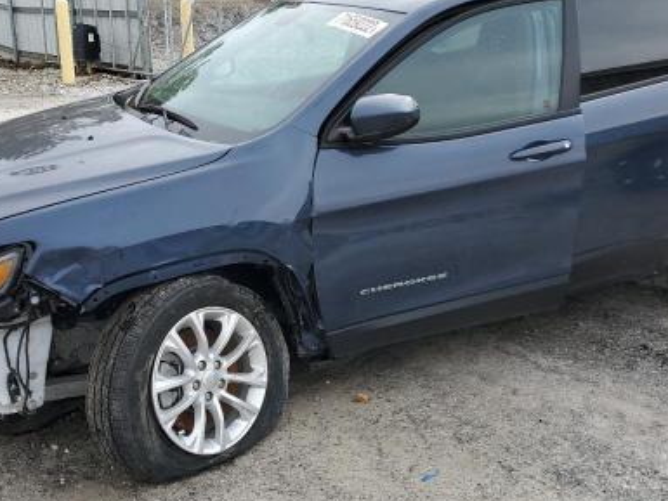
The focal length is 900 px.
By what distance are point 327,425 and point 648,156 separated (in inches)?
73.1

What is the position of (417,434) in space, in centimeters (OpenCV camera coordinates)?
(32, 72, 355)

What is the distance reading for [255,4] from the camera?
13.1 m

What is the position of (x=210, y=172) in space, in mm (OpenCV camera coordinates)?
(-433, -275, 3154)

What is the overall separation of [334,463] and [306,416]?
0.37m

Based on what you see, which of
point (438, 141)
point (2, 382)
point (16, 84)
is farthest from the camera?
point (16, 84)

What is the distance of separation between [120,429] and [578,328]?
2492mm

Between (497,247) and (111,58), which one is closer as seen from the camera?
(497,247)

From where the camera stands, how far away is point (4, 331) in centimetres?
296

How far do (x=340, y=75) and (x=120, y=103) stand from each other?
1.31 m

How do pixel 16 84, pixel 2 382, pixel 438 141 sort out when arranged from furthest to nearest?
pixel 16 84
pixel 438 141
pixel 2 382

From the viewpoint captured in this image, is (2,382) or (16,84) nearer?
(2,382)

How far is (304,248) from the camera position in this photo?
129 inches

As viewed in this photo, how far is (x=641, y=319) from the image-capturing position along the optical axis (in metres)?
4.68

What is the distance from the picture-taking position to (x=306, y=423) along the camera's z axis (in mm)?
3635

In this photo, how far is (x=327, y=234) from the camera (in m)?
3.32

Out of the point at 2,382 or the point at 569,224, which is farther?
the point at 569,224

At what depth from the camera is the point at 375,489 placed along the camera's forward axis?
10.5 ft

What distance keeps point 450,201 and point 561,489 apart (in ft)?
3.71

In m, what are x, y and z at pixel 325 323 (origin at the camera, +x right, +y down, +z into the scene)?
(-0.03, 0.28, 3.43)

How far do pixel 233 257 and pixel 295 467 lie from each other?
2.68 ft

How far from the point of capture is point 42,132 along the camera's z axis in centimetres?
373

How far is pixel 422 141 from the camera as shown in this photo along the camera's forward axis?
3506mm
